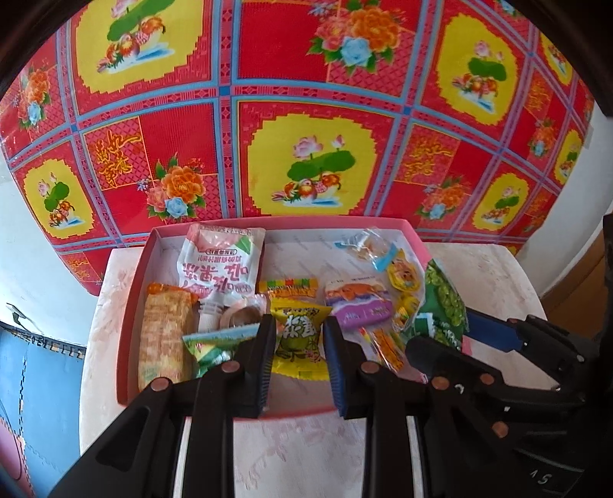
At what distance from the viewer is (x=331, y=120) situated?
16.0cm

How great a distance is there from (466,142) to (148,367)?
0.346m

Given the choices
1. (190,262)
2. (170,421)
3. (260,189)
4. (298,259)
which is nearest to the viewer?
(170,421)

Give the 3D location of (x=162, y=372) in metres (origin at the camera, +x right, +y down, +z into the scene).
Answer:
(-0.093, 0.078, 0.130)

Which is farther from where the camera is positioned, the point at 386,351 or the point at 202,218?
the point at 202,218

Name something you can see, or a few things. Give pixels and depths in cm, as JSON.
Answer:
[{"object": "small yellow foil snack packet", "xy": [300, 334], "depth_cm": 11.0}, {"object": "purple wrapped bar", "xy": [361, 307], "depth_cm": 18.7}, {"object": "orange cracker pack", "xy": [165, 333], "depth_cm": 14.8}, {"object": "shallow pink cardboard tray", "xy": [136, 295], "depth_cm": 16.3}]

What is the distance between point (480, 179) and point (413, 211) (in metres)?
0.104

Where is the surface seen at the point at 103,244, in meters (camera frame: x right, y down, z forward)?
(-0.238, -0.019, 0.216)

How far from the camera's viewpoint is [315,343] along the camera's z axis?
111 millimetres

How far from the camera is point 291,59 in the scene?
11.7 cm

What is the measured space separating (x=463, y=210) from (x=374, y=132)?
0.178 meters

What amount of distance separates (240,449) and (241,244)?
16.4cm

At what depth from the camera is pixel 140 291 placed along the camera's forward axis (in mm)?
170

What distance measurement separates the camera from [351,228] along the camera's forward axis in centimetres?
25.0

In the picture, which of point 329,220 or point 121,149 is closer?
point 121,149

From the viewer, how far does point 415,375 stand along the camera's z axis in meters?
0.166

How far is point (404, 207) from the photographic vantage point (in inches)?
9.41

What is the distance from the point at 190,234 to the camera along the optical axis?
19.0 centimetres
